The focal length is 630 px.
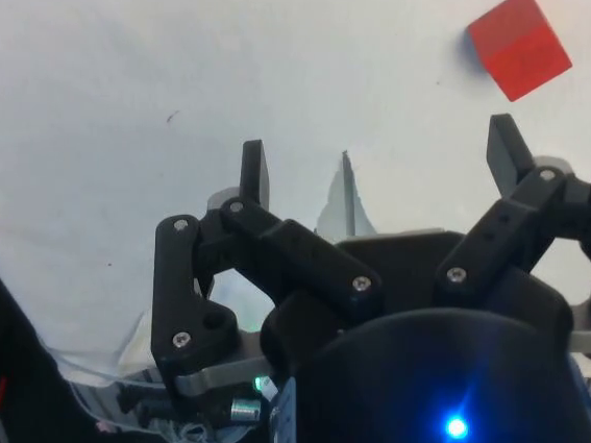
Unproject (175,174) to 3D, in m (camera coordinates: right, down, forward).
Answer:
(-0.112, -0.044, 0.591)

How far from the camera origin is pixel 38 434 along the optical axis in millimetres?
1024

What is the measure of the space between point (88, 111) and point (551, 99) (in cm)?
39.2

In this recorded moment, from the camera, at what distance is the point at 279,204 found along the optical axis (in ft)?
2.036

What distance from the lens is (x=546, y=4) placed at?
47.9 centimetres

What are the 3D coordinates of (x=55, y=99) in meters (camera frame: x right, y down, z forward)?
(-0.198, -0.101, 0.531)

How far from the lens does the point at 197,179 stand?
59.6 cm

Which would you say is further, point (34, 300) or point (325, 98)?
point (34, 300)

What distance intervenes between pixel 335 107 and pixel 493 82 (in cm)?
13.2

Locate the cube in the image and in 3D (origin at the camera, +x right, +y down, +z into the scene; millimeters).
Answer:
(518, 45), at (155, -122, 445)

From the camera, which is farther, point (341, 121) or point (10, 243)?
point (10, 243)

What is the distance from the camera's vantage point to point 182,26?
48.6 cm

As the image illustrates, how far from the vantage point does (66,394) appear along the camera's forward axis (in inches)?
41.07

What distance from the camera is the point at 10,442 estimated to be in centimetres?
102.6

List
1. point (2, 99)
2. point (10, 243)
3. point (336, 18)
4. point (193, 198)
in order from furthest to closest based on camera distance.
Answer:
point (10, 243), point (193, 198), point (2, 99), point (336, 18)

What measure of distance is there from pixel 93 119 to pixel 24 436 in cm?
69.8

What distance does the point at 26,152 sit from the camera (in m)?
0.571

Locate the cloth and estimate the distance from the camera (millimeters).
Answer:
(173, 73), 514 millimeters

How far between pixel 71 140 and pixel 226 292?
0.249 m
